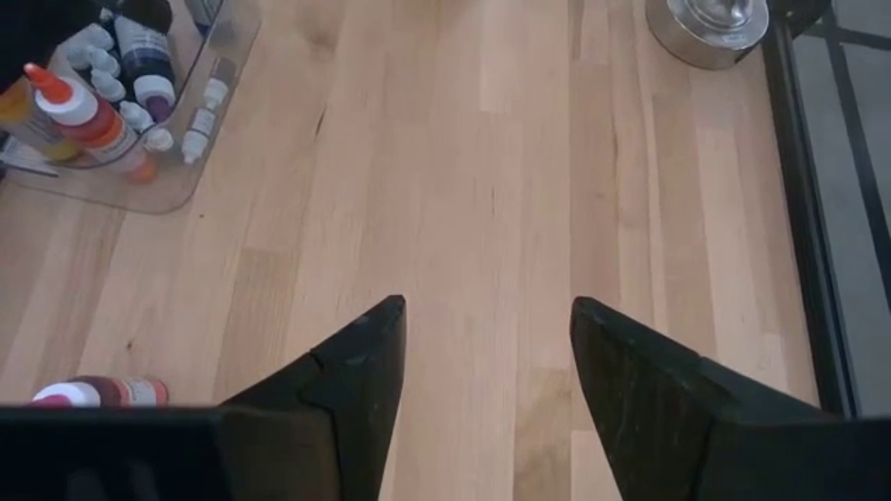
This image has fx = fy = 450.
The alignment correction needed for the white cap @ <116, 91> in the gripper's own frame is 27 cm left and 5 cm up.
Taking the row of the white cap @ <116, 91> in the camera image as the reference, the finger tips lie below it.
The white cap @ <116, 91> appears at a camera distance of 35 cm.
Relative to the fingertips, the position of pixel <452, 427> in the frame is lower.
